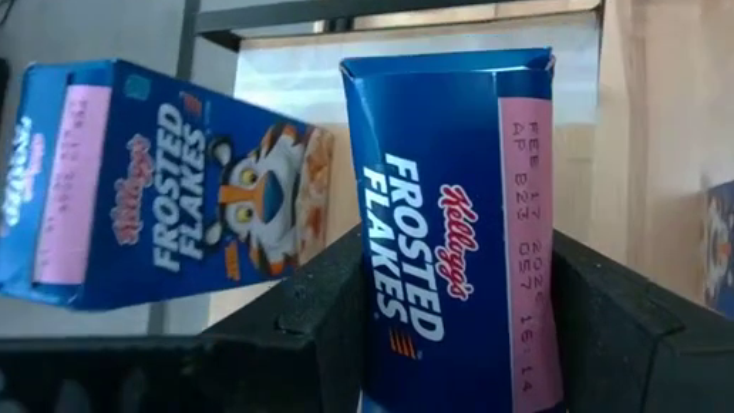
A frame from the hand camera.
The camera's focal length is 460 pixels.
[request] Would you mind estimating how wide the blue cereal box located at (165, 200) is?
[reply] Roughly 70 millimetres.
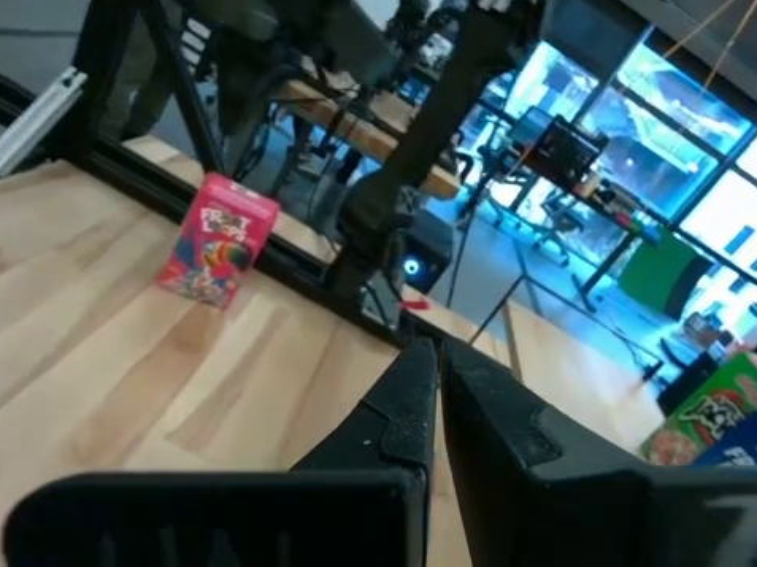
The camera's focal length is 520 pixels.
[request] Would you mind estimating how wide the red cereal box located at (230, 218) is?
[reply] Roughly 72 millimetres.
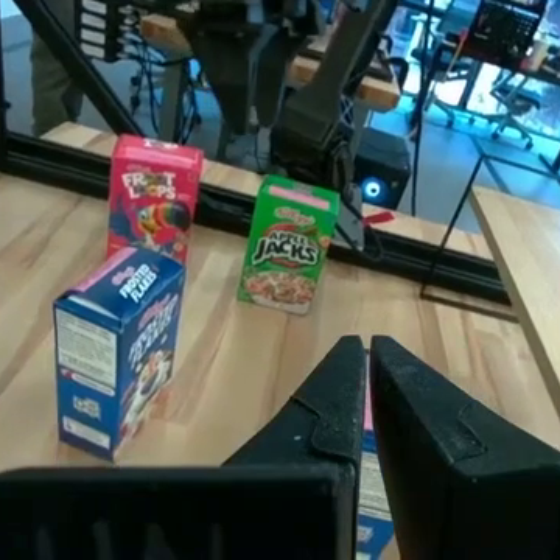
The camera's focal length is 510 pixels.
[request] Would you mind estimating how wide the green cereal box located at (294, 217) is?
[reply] Roughly 71 millimetres.
